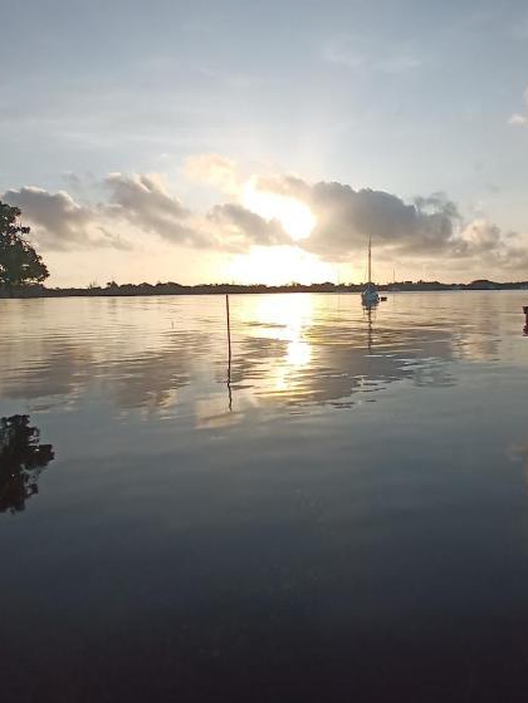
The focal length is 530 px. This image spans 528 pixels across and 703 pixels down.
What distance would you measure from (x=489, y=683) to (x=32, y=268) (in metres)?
45.7

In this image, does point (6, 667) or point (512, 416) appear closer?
point (6, 667)

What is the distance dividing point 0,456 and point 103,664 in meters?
11.2

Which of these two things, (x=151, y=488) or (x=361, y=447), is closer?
(x=151, y=488)

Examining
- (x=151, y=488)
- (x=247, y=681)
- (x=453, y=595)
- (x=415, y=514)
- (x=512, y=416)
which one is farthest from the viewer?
(x=512, y=416)

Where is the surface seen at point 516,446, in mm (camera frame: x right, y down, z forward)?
(7825, 2921, 16090)

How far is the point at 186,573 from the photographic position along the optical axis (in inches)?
381

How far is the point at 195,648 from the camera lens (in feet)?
25.0

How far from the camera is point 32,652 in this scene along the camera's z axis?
25.3ft

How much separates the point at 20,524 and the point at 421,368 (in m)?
25.4

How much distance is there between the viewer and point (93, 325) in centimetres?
8020

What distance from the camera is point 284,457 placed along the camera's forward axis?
15.8 meters

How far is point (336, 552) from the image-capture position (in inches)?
399

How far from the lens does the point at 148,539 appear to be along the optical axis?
1111 centimetres

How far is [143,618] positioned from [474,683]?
4.75 m

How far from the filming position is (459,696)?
648cm

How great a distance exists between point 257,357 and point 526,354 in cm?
2058

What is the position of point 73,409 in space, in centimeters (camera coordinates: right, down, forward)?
(-808, 245, 2321)

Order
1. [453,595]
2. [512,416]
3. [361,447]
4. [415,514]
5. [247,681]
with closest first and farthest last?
[247,681] → [453,595] → [415,514] → [361,447] → [512,416]

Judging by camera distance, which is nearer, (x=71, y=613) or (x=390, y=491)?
(x=71, y=613)

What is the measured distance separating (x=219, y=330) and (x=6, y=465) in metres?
52.7

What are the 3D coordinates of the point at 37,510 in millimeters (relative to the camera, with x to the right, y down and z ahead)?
(-5235, 3663, 12826)

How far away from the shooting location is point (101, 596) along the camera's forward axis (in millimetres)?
9064
